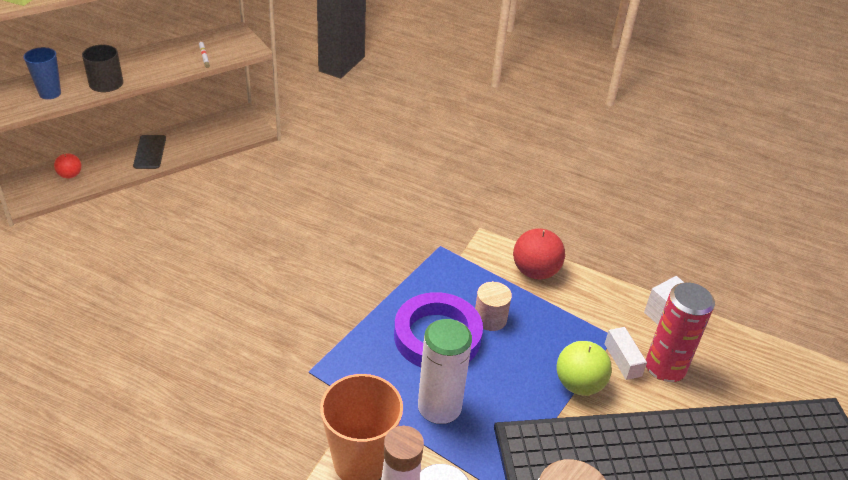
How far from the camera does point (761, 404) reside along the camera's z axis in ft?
3.524

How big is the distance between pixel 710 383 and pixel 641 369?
0.095m

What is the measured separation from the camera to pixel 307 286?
2.178 metres

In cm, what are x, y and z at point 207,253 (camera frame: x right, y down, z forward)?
(-55.3, 3.4, 224.2)

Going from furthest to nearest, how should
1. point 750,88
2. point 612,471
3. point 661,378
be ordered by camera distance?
point 750,88, point 661,378, point 612,471

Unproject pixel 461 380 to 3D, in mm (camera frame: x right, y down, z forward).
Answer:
(42, 159, 992)

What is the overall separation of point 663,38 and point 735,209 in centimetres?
95.7

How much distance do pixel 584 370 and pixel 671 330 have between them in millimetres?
116

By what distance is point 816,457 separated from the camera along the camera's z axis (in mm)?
1022

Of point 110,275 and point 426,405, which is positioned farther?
point 110,275

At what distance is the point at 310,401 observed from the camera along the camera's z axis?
1.923 metres

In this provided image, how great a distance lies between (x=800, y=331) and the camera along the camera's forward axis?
7.120ft

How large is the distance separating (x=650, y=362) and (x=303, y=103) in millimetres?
1874

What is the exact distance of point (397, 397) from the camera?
0.942m

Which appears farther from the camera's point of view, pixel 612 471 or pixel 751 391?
pixel 751 391

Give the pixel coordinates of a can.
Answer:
[679,331]

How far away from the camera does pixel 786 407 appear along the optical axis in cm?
106.9

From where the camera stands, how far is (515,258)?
1.214m
